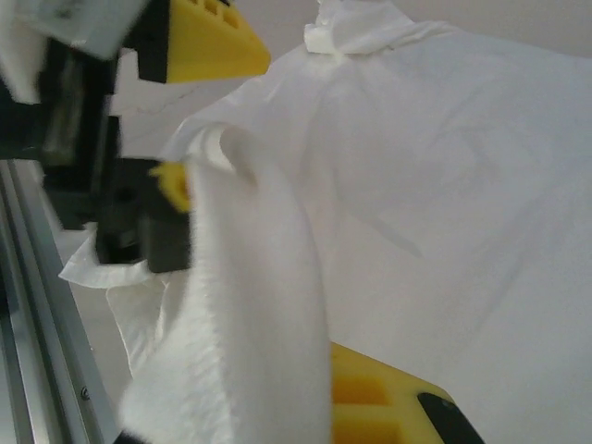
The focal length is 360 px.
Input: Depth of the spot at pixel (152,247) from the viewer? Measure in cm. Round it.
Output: 13 centimeters.
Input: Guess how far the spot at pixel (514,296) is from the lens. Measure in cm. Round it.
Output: 22 centimeters.
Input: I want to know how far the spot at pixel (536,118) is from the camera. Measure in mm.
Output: 308 millimeters.
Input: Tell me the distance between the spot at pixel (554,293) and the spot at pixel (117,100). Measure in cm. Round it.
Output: 51 centimeters.
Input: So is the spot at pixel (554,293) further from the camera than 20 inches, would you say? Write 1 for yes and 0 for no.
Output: 0
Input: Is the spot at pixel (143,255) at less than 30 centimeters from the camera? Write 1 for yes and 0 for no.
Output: 1
